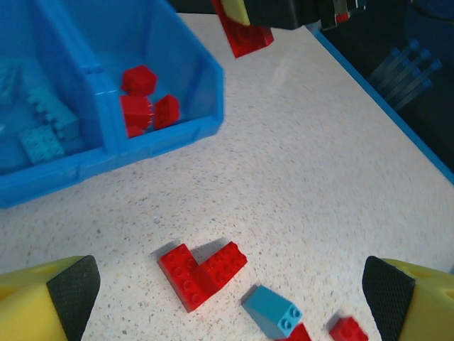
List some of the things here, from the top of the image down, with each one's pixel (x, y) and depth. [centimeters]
1. blue plastic bin: [80, 50], 28.1 cm
2. light blue toy brick: [10, 72], 34.5 cm
3. light blue toy brick: [47, 108], 31.8 cm
4. light blue toy brick: [40, 144], 30.5 cm
5. light blue toy brick: [277, 316], 28.5 cm

